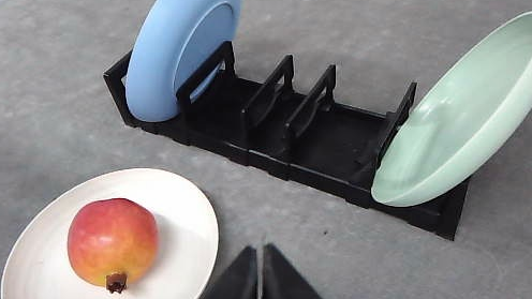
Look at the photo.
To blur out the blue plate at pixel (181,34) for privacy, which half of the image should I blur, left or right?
Left
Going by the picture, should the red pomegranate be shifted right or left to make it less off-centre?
Right
